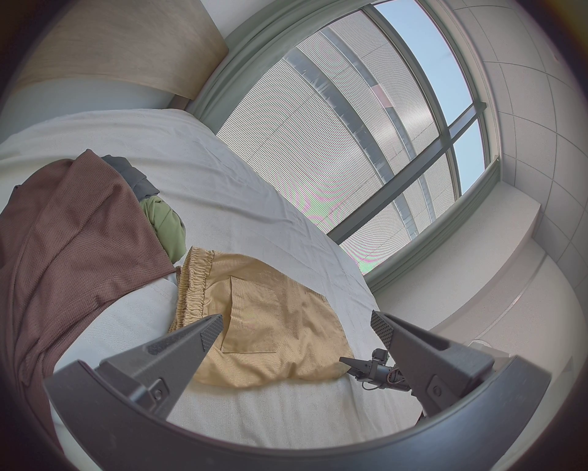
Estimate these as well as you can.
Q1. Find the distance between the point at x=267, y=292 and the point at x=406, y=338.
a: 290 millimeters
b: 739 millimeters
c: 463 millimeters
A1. a

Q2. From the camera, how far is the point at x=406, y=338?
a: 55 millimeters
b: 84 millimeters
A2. a

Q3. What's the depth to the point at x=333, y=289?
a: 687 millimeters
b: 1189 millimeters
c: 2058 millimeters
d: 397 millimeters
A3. a

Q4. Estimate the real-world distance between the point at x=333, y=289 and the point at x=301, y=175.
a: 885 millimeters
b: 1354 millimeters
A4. a

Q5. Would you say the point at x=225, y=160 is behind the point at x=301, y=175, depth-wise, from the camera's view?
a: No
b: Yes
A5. a

